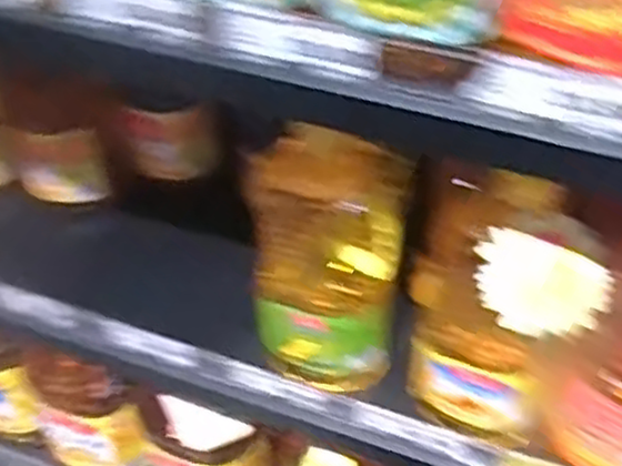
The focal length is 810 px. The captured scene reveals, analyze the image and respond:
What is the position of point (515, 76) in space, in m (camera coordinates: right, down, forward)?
(0.110, -0.084, 0.430)

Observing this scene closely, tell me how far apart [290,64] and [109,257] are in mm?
547

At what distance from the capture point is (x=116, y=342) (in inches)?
29.97

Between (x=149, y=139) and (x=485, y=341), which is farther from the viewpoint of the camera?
(x=149, y=139)

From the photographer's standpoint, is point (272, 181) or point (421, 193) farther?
point (421, 193)

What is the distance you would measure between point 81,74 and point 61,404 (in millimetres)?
391

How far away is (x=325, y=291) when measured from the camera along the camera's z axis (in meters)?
0.68

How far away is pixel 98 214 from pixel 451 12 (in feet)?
2.02

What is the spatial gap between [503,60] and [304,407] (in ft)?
1.37

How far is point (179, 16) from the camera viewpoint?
0.49 metres

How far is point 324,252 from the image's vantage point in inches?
25.95

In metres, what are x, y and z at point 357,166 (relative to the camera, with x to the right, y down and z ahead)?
(0.037, -0.052, 0.638)

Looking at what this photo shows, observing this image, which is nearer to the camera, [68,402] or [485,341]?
[485,341]

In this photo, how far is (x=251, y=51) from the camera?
487 millimetres

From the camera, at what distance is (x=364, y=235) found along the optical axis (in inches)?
24.94

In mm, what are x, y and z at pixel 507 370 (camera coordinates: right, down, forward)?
(162, 114, 664)

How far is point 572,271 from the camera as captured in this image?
1.819ft

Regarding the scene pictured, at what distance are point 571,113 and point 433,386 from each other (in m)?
0.32

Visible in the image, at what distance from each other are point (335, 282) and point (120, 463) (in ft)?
1.63

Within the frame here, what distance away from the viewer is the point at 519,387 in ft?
2.19

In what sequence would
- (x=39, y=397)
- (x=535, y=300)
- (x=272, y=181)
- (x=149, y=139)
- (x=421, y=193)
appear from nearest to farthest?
(x=535, y=300)
(x=272, y=181)
(x=421, y=193)
(x=149, y=139)
(x=39, y=397)

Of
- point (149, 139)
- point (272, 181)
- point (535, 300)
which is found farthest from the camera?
point (149, 139)

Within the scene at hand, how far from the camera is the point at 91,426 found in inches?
38.29
